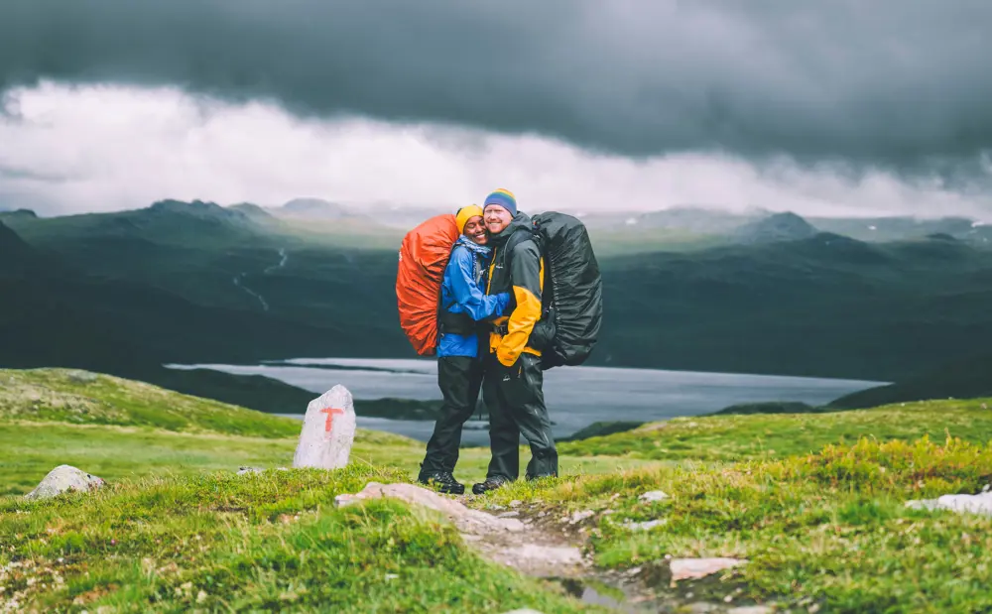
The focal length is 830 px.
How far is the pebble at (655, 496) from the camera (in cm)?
993.0
